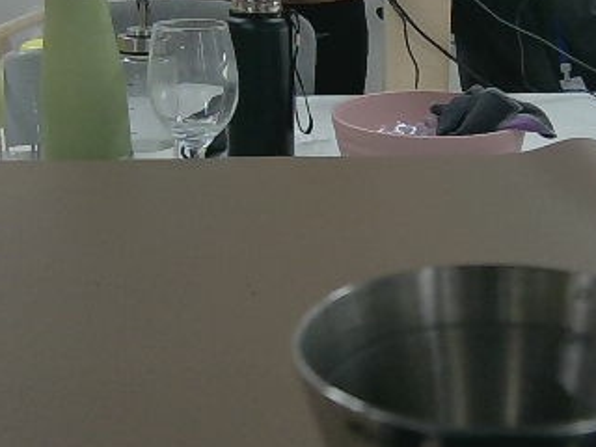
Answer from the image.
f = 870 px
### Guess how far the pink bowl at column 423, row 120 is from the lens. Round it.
Approximately 91cm

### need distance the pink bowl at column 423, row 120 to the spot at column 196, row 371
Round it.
Approximately 58cm

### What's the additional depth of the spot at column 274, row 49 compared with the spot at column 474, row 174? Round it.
Approximately 23cm

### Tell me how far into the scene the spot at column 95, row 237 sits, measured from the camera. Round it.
Approximately 53cm

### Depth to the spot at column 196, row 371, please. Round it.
Approximately 39cm

